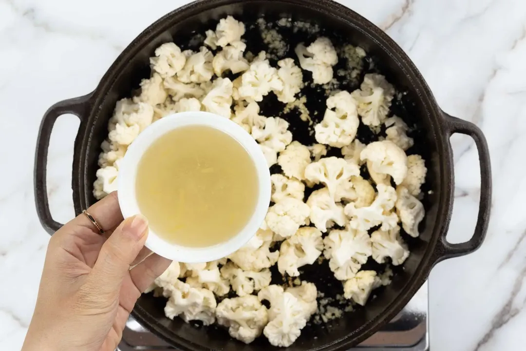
**How far back from the lens is the cauliflower floret @ 331,172?
A: 112.1cm B: 54.1cm**
B

**Width of the cauliflower floret @ 331,172 please.
A: 2.5cm B: 6.9cm C: 4.2cm**
C

**How wide does the white ramekin @ 132,174 measure?
A: 10.1cm B: 5.5cm**
A

**how wide would u say the white cauliflower @ 287,312 is
A: 1.9cm B: 19.7cm C: 9.1cm D: 4.2cm**
D

**I'm curious how wide the ramekin of broth @ 195,186 is.
A: 10.2cm B: 16.2cm**
A

